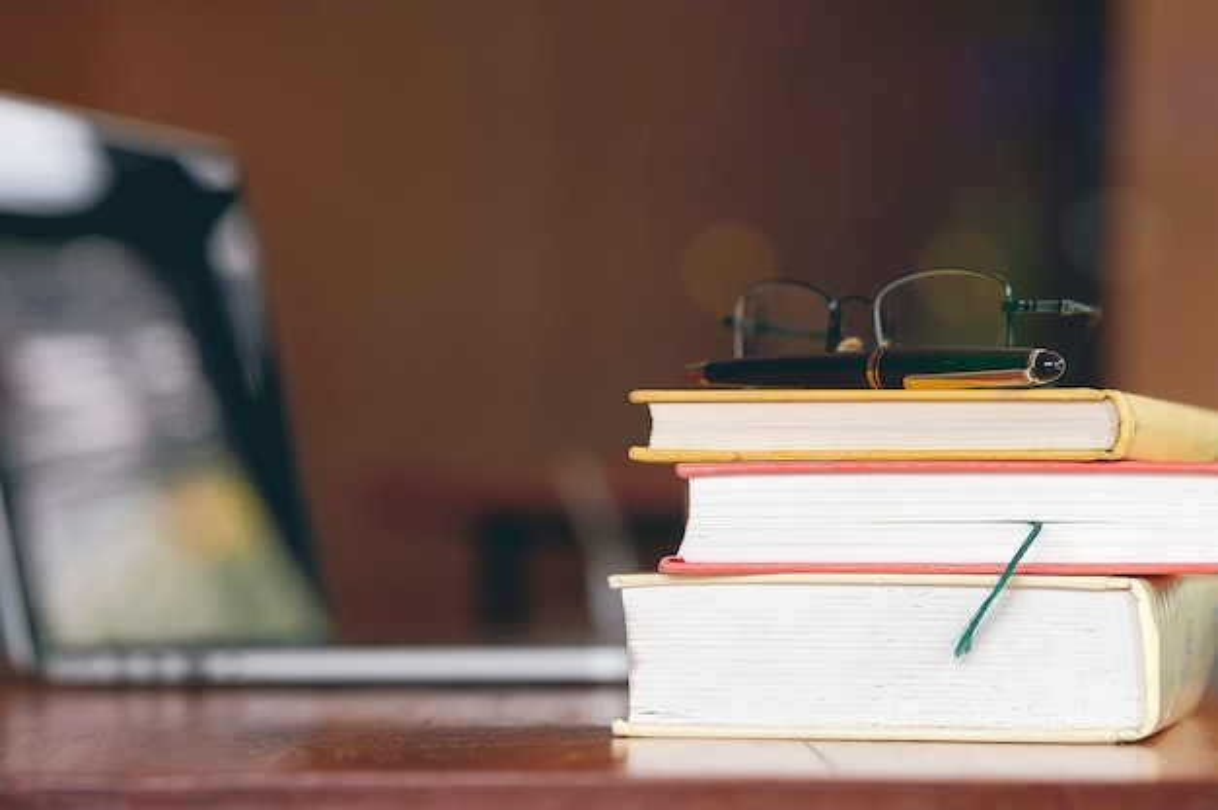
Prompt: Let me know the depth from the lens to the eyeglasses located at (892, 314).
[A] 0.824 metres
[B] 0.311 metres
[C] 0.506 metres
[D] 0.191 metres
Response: A

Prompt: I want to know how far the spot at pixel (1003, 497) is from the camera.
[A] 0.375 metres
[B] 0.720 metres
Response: B

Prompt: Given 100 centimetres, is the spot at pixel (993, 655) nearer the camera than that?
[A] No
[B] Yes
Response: B

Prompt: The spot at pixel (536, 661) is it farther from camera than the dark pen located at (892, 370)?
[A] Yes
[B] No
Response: A

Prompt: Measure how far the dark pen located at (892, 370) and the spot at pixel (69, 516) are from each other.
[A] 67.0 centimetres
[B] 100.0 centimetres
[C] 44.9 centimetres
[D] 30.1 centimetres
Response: C

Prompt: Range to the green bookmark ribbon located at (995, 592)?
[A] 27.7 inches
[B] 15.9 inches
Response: A

